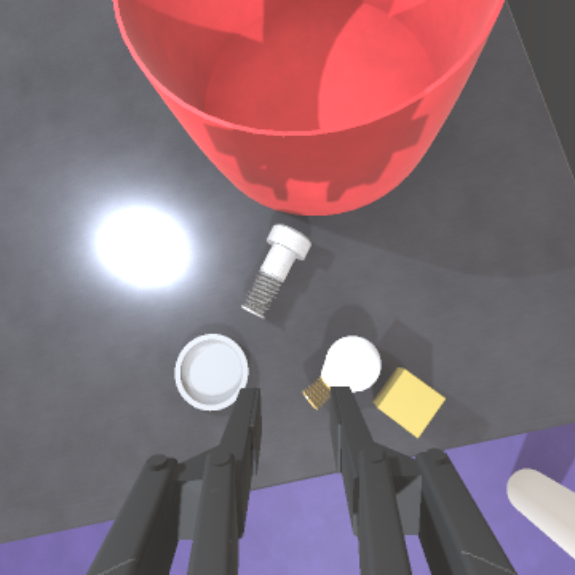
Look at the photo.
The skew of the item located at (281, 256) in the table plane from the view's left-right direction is 63 deg.
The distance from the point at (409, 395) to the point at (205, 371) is 0.148 m.
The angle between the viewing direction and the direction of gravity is 12 deg.
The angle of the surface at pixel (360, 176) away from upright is 3 deg.
